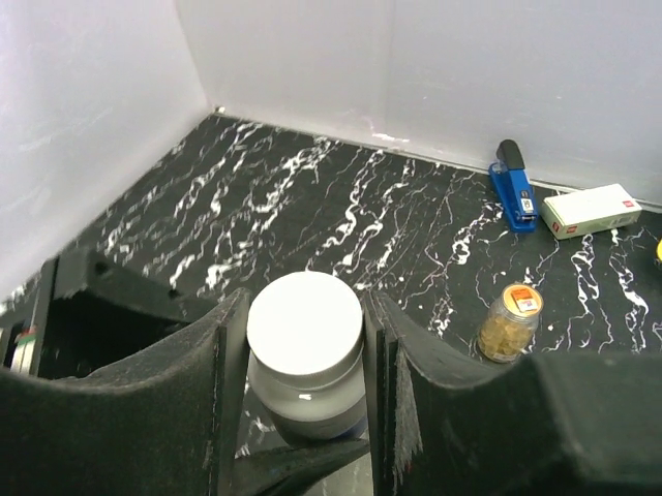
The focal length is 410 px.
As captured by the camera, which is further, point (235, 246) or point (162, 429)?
point (235, 246)

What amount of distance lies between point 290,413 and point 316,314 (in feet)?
0.122

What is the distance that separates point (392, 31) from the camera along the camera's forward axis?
0.608 m

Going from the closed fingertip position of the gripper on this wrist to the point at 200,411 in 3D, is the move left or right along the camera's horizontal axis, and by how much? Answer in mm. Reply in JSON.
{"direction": "left", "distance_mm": 19}

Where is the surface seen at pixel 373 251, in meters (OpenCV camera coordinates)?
(0.060, 0.000, 0.579)

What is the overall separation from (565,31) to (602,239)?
0.925ft

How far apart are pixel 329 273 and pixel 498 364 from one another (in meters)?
0.238

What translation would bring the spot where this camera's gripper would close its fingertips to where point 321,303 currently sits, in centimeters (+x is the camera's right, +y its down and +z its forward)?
(0.5, 0.1, -1.2)

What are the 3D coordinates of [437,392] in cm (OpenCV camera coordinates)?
(1.6, 2.1, 6.0)

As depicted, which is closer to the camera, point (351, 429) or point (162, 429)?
point (162, 429)

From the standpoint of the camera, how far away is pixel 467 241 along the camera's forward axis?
57.9 centimetres

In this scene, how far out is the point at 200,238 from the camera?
24.28 inches

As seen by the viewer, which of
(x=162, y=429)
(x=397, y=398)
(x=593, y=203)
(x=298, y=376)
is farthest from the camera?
(x=593, y=203)

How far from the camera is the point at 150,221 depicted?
64.7 cm

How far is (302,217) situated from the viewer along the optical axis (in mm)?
630

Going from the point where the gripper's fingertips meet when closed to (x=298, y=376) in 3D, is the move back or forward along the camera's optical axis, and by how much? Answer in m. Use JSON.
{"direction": "back", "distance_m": 0.025}

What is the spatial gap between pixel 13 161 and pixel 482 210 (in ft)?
2.217

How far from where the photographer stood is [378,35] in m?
0.621

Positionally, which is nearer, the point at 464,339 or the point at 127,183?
the point at 464,339

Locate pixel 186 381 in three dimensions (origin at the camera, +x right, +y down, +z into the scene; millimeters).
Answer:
(-27, 24, 75)

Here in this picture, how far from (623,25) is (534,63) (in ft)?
0.333

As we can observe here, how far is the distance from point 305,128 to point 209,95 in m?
0.237

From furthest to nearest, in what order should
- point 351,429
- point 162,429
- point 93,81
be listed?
point 93,81 > point 351,429 > point 162,429

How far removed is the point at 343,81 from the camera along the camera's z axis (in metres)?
0.699

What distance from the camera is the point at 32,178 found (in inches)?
23.16

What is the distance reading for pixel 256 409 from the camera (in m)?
0.447

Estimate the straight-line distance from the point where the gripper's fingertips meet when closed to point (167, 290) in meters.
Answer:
0.063
